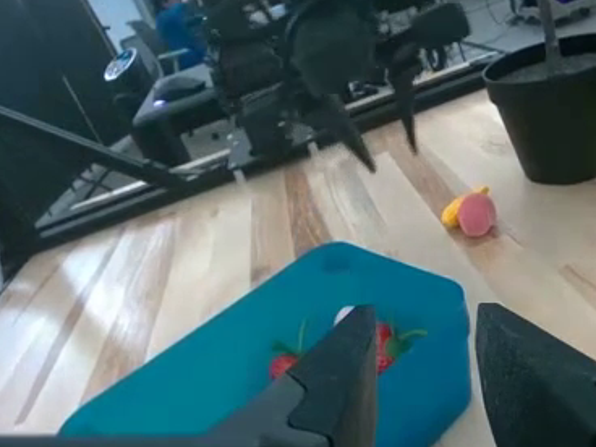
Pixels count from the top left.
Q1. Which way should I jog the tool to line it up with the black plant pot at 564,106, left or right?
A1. Confirmed: right.

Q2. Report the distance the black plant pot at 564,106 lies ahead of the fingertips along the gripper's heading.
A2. 31.9 cm.

